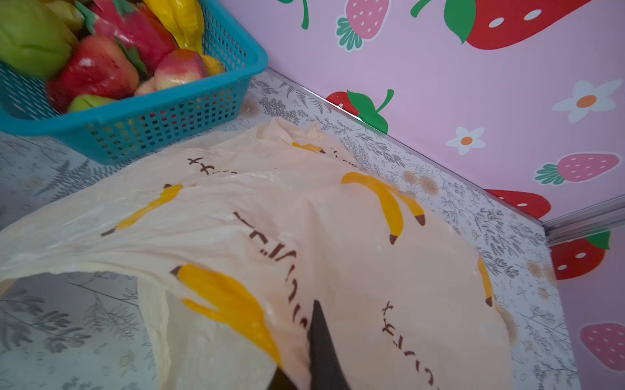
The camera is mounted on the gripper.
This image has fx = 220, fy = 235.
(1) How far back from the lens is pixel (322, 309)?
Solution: 8.8 cm
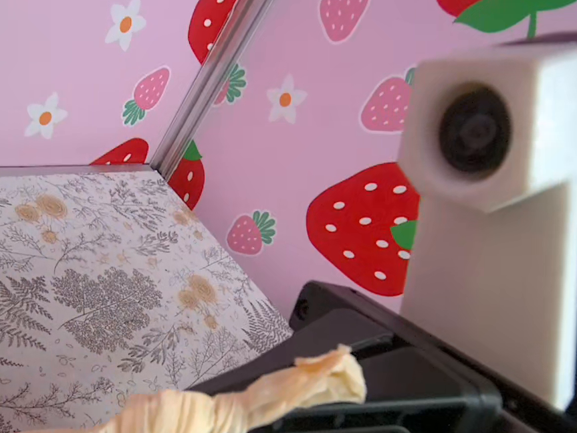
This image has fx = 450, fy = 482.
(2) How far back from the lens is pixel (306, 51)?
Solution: 71.2 cm
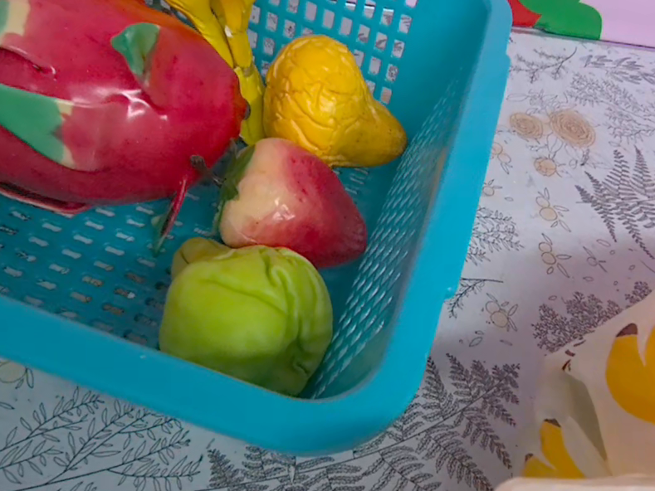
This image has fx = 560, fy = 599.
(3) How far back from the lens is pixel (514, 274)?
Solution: 32.1 cm
